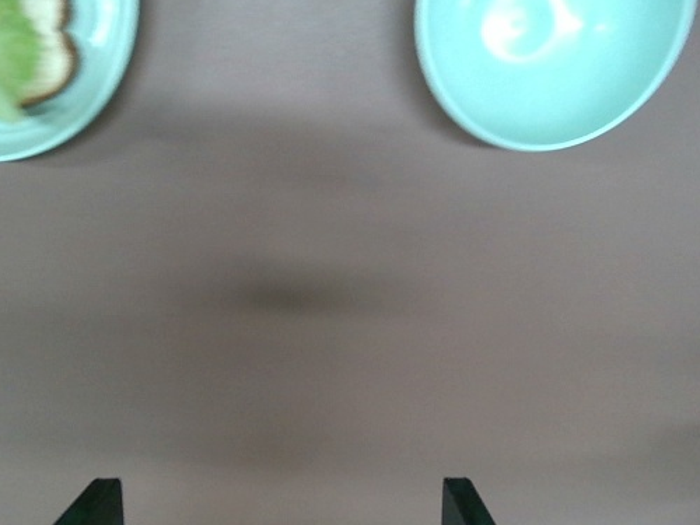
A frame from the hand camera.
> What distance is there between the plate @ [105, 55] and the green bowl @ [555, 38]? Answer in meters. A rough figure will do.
That's roughly 0.25 meters.
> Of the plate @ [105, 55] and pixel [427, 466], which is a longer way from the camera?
Pixel [427, 466] is deeper.
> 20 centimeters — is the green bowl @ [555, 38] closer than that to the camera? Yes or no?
no
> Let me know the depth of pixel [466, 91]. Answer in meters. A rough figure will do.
Close to 0.31 meters.
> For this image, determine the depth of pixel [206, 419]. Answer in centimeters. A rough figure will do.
That's 40 centimeters.
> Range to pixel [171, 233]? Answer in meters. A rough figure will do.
Roughly 0.35 meters from the viewpoint.
